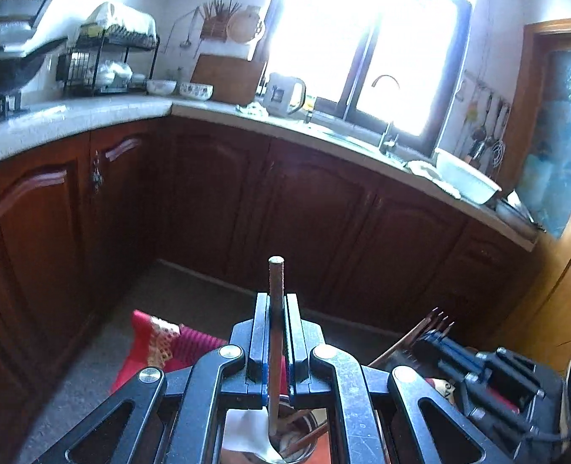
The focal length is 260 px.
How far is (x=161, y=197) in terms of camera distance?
0.99 metres

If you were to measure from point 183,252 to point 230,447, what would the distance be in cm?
105.2

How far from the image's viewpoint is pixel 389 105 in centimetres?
125.3

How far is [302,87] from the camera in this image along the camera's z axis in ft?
3.69

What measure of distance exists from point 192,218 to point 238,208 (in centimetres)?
21.1

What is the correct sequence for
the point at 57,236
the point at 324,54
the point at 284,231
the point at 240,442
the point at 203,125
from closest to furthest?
the point at 240,442 → the point at 57,236 → the point at 203,125 → the point at 284,231 → the point at 324,54

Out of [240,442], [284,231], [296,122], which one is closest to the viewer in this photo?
[240,442]

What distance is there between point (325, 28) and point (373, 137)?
71.2 cm

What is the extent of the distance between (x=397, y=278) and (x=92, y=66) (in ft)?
5.16

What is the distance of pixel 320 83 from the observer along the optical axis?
1.30 m

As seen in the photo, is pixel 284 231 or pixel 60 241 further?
pixel 284 231

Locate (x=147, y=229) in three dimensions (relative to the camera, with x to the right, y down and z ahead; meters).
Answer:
(-0.594, -0.017, 1.013)

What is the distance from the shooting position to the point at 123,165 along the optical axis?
2.263 ft

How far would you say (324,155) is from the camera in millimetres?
849

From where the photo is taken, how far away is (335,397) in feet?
0.20

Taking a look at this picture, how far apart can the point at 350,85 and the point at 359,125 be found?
24.1 centimetres

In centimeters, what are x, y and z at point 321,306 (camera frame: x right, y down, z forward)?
(16.8, 34.1, 115.2)

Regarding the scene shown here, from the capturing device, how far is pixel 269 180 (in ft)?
3.01

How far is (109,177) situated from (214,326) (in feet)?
2.30

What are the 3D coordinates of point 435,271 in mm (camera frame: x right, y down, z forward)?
(651, 163, 982)

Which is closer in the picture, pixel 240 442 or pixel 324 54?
pixel 240 442

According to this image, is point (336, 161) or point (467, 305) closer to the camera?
point (336, 161)

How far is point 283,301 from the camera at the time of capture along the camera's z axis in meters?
0.11
